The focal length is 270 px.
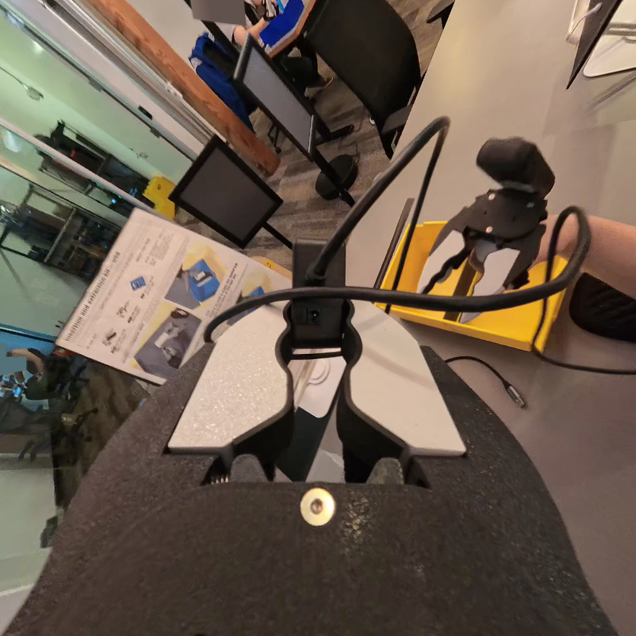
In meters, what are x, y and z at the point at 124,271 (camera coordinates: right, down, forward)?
(-0.355, -0.087, 0.508)

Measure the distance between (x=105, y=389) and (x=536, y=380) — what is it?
4947 millimetres

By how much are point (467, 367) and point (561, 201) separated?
0.384 meters

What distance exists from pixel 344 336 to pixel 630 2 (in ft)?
3.767

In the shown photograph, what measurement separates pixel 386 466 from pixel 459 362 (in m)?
0.564

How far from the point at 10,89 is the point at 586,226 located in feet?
19.934

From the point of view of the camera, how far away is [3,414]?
3153 millimetres

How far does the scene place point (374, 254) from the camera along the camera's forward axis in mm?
791

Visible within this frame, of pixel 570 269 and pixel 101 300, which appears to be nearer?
pixel 570 269

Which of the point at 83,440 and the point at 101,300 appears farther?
the point at 83,440

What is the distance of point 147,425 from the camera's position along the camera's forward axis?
68 millimetres

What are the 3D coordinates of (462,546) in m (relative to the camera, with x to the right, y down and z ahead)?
(0.024, 0.037, 0.045)

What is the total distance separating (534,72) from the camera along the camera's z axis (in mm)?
708

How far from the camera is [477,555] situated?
0.044 meters

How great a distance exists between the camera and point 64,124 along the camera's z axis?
4.173m

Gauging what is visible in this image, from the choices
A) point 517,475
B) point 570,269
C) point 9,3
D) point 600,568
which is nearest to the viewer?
point 517,475

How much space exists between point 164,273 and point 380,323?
0.520 metres

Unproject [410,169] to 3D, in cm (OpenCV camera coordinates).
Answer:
(28.4, -45.9, 82.9)

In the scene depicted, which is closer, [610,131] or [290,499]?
[290,499]

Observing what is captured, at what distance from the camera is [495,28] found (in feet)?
2.789

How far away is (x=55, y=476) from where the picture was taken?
12.579 feet

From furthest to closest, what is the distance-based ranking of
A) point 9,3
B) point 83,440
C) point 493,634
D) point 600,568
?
point 83,440 > point 9,3 > point 600,568 > point 493,634

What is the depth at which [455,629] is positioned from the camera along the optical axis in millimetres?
38
